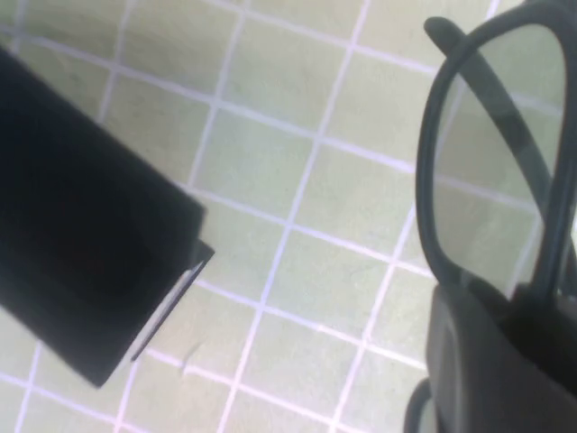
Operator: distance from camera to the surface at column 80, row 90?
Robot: about 23.9 centimetres
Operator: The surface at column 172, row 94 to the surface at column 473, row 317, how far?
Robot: about 17.2 centimetres
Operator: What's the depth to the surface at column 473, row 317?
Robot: about 9.9 centimetres
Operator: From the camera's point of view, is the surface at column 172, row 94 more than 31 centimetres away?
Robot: no
